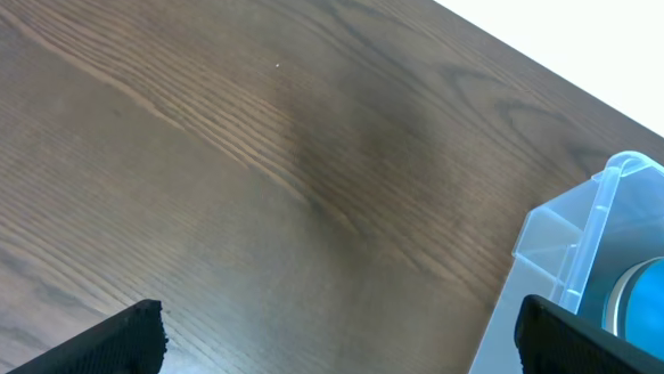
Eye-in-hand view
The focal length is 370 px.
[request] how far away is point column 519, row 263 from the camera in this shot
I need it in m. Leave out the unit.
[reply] 0.405
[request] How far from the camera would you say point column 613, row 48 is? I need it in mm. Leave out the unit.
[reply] 458
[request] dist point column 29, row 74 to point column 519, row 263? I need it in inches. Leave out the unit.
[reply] 22.3
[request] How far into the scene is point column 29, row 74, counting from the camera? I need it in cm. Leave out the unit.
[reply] 38.8
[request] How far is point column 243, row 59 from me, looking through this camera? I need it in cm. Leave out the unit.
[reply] 43.8
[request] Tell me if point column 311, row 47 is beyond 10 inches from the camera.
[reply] yes
